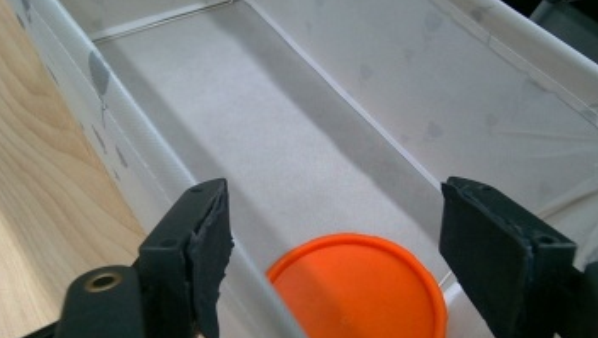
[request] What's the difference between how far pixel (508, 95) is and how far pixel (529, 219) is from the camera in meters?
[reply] 0.228
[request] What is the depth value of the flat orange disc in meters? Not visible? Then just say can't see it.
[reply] 0.310
